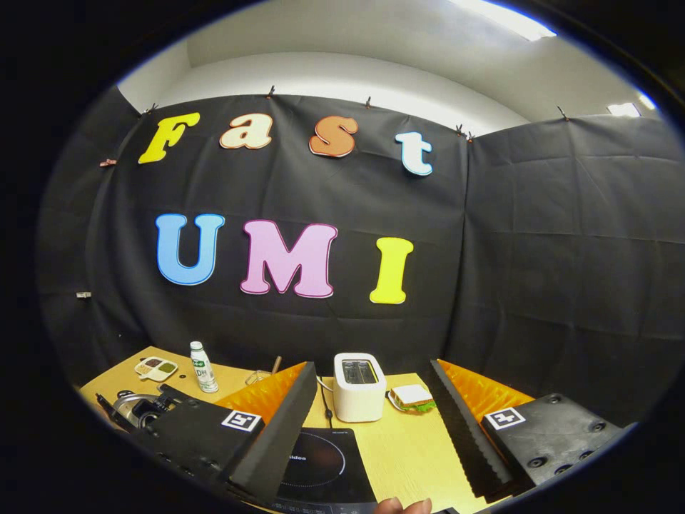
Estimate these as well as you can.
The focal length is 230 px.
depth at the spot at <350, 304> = 90.4 cm
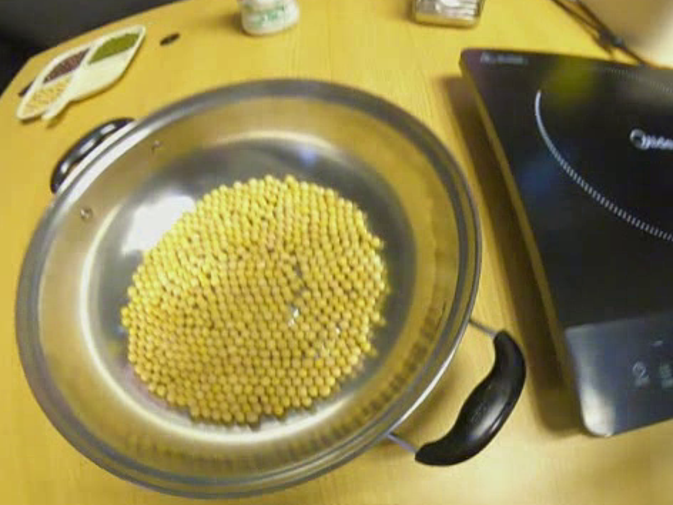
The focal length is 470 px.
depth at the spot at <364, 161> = 28.8 cm
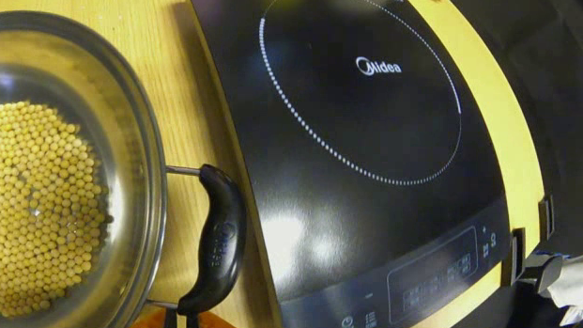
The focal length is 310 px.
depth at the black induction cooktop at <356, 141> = 19.0 cm
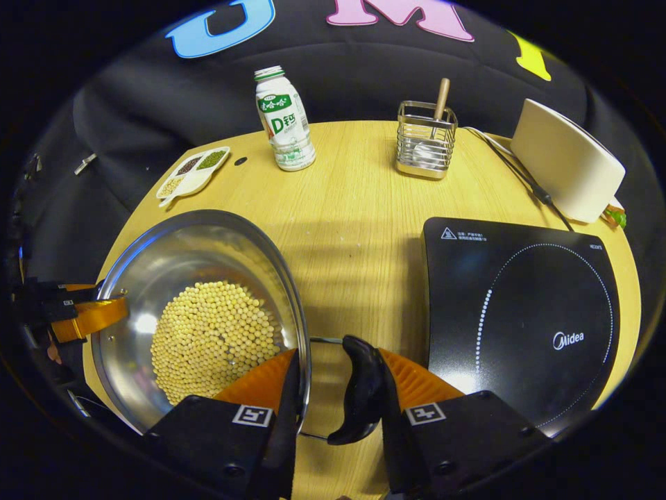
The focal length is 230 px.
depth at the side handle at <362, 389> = 9.4 cm
